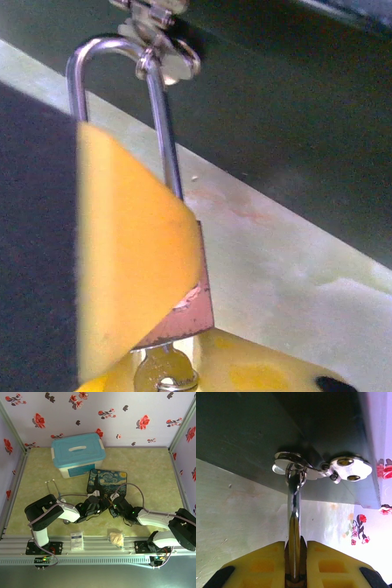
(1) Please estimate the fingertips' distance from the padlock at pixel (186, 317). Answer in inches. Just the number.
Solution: 1
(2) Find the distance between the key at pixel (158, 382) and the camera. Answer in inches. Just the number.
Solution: 3
